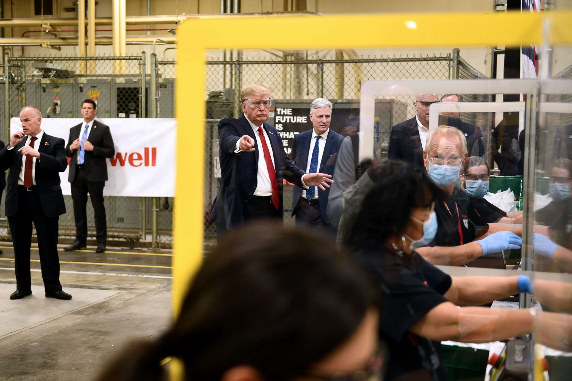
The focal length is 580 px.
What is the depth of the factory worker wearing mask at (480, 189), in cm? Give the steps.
Edges: (468, 157), (516, 224)
Real size ≈ 32.4 cm
Apparent size = √((516 − 468)² + (224 − 157)²) = 82 px
Distance from the camera = focal length × real size ÷ apparent size = 580 × 32.4 ÷ 82 = 229.2 cm
